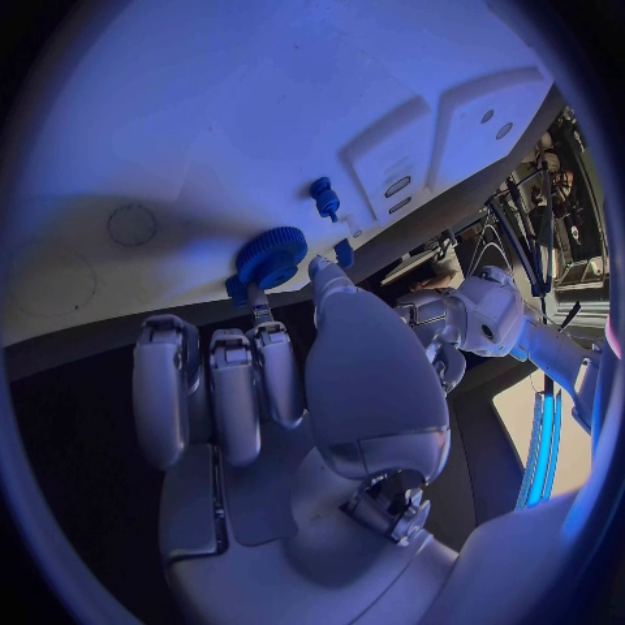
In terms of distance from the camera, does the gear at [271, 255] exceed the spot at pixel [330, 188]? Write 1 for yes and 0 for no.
1
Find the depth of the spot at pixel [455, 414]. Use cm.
165.7cm from the camera.
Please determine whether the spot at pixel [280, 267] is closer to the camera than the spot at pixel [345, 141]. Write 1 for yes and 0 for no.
0
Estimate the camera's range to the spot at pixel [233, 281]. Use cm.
14.5cm.
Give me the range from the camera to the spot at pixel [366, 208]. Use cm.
Roughly 14.4cm.
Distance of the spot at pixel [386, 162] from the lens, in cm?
It's roughly 8.3cm from the lens.
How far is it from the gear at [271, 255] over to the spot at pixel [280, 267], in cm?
1.0cm or so.
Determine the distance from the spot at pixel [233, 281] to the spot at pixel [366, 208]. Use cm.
About 13.0cm.
